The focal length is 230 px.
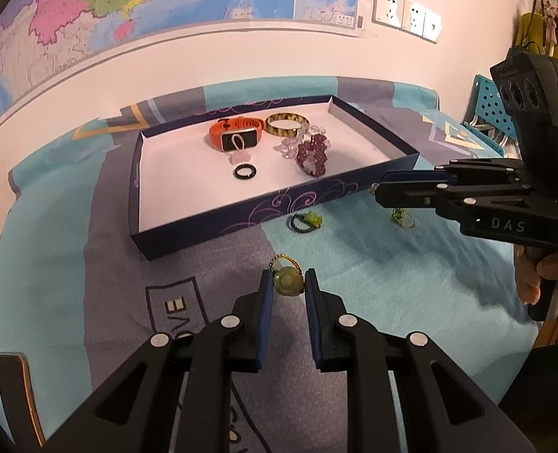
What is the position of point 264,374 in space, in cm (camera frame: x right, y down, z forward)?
(-0.9, 8.8, 11.8)

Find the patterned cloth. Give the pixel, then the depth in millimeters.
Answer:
[379, 276], 162 millimeters

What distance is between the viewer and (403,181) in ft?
0.457

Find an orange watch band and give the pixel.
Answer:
(234, 132)

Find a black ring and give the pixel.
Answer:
[245, 171]

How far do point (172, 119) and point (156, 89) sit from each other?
2.41 inches

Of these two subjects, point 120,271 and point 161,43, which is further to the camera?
point 161,43

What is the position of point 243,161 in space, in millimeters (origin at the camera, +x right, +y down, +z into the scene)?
(-39, -70, 244)

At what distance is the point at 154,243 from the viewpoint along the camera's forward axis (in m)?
0.153

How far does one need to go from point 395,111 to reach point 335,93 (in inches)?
4.94

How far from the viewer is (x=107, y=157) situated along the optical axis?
0.257 meters

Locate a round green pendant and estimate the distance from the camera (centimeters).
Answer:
[288, 284], 12.0 centimeters

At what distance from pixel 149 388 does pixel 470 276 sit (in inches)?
9.35

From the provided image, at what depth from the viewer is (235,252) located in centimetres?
17.4

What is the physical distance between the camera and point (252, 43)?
0.295 meters

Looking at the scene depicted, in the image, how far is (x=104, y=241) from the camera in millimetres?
171

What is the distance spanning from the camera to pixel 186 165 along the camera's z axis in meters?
0.239

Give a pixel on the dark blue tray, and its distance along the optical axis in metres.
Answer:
(194, 235), 0.166 metres

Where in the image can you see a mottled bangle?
(285, 124)

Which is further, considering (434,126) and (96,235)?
(434,126)

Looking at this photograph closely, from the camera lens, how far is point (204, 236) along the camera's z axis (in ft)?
0.565

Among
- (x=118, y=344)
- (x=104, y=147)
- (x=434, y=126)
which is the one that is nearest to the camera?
(x=118, y=344)

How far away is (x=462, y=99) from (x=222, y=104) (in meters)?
0.833
